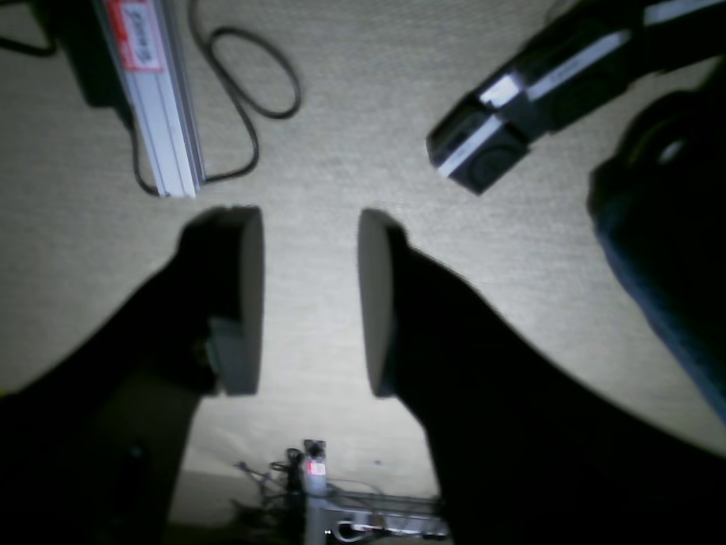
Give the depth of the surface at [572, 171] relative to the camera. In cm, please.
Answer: 67.0
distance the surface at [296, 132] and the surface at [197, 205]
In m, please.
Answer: 0.213
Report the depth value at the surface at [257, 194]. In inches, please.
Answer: 26.8
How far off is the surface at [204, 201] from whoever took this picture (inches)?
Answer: 27.1
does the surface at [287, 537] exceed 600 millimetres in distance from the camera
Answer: yes
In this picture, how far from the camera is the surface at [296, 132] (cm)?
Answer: 61.9
